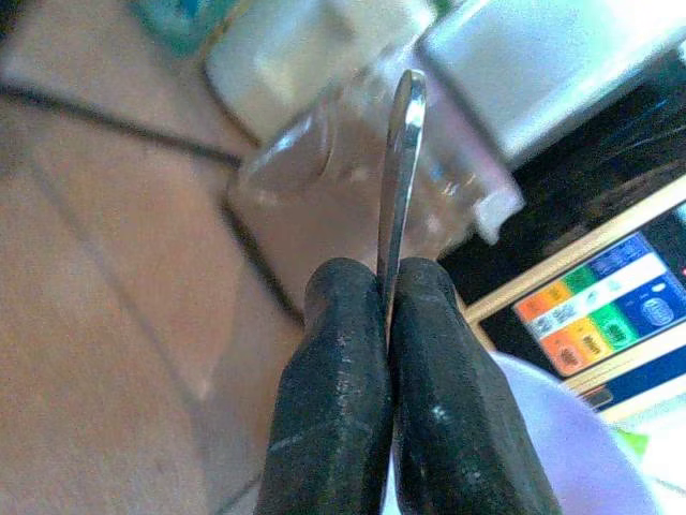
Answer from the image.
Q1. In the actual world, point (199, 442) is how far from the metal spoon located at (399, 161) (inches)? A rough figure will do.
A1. approximately 5 inches

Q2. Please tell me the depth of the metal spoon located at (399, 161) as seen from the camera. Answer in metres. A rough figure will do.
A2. approximately 0.07 metres

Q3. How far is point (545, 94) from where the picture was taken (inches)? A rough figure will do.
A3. approximately 8 inches

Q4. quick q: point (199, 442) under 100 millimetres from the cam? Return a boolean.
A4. false

